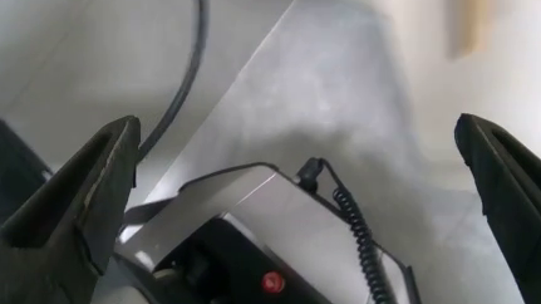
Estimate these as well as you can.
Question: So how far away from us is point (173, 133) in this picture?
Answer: 0.932 m

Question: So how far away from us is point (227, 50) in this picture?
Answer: 0.885 m

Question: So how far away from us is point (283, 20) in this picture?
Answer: 0.942 m

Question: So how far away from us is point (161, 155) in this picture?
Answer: 0.944 m

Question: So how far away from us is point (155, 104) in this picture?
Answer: 0.839 m

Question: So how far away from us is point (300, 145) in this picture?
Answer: 0.858 m

